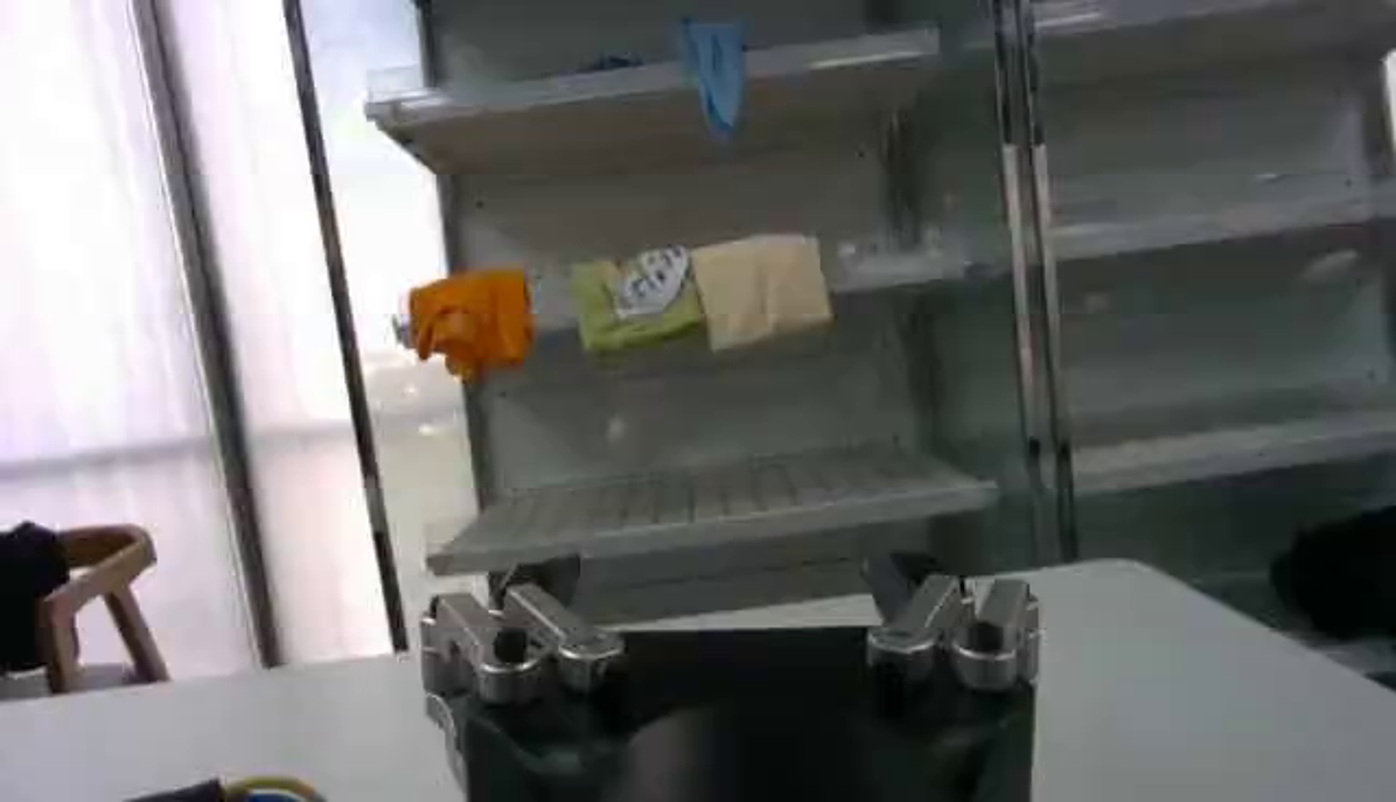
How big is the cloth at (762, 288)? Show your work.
True size: about 18.3 cm
Endpoints: (703, 300), (821, 277)
Apparent size = sqrt((821 - 703)^2 + (300 - 277)^2) = 120 px
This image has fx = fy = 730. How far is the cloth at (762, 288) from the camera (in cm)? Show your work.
Distance from the camera = focal length * true size / apparent size = 730 * 18.3 / 120 = 111.3 cm
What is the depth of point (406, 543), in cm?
122.4
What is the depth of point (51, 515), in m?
1.799
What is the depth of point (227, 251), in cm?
171.3
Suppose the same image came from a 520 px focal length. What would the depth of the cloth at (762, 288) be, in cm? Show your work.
Distance from the camera = focal length * true size / apparent size = 520 * 18.3 / 120 = 79.3 cm
